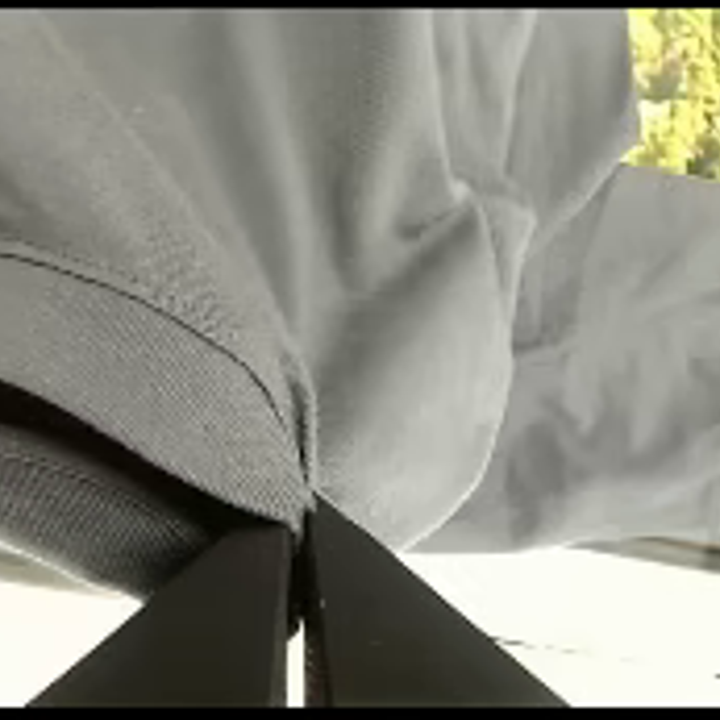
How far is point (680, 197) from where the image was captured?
0.29 meters

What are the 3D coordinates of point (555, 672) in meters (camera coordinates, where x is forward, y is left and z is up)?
(0.366, -0.075, -0.119)

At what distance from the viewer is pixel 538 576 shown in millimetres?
354

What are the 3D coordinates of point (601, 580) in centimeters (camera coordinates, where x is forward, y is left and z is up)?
(35.9, -9.0, -8.2)

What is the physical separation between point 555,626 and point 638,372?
0.382 ft

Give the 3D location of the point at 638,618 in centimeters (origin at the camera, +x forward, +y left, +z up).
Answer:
(36.6, -10.5, -9.8)

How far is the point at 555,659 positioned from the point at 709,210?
0.576 ft

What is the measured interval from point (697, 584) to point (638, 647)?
32 millimetres

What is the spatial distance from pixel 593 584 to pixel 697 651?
0.176 ft

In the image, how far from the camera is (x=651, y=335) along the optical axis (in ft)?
0.97

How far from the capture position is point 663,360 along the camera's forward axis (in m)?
0.30

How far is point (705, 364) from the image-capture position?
0.30 metres

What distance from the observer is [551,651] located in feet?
1.19

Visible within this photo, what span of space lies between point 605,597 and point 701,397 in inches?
3.96

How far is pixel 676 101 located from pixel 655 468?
4.22 inches

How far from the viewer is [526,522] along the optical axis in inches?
11.65

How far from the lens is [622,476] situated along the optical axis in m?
0.29

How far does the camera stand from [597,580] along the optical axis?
1.177 feet
